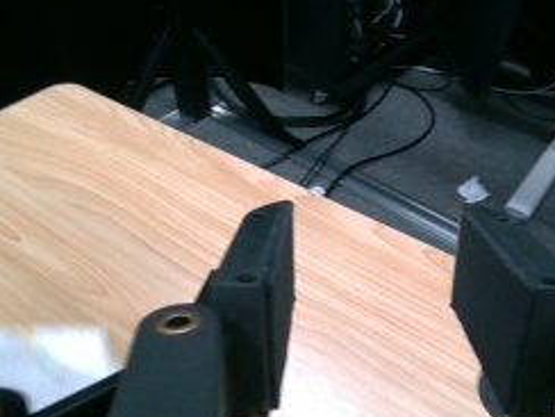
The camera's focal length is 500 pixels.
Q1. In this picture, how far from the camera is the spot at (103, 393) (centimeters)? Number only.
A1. 6.7

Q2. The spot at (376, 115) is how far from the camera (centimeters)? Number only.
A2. 165.6

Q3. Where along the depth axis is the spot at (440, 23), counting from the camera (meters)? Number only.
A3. 1.747

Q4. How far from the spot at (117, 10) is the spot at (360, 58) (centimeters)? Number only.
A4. 76.1

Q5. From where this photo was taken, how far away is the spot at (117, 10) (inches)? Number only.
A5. 52.0

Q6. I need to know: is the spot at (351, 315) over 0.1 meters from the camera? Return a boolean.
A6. true

